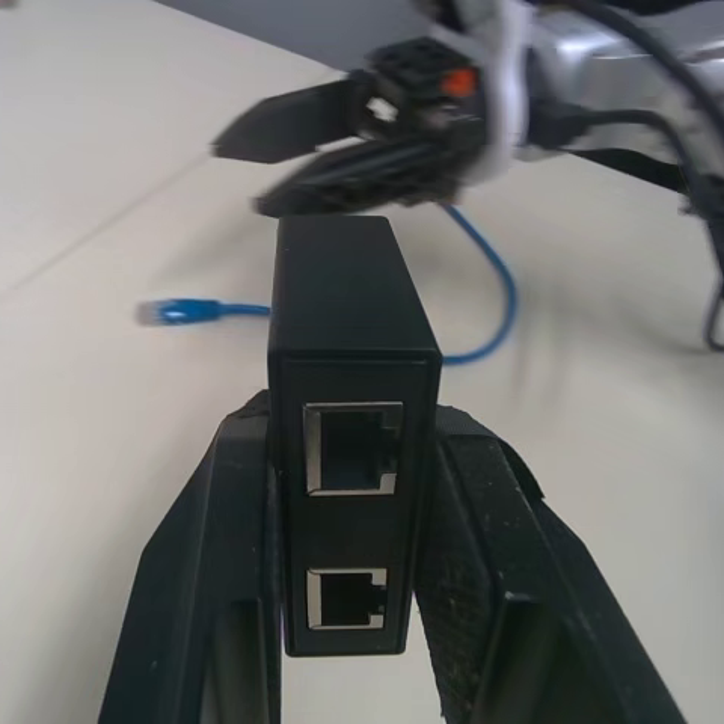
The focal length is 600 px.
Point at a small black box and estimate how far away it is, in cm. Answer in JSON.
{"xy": [352, 408], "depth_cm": 7.2}
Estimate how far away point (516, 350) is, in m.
0.328
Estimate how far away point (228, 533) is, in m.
0.062
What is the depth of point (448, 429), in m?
0.078
